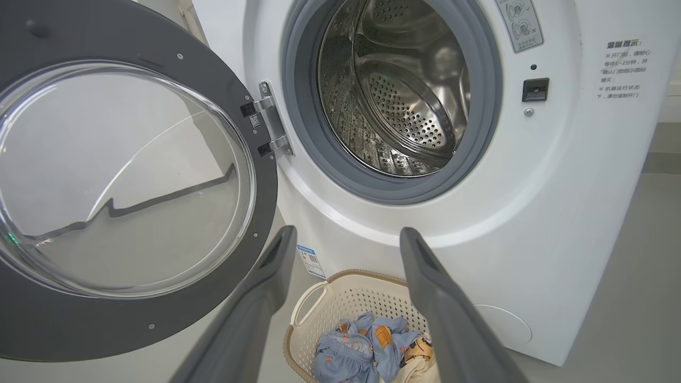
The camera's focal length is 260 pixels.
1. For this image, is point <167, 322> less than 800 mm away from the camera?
yes
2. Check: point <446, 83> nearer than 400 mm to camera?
no
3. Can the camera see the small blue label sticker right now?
yes
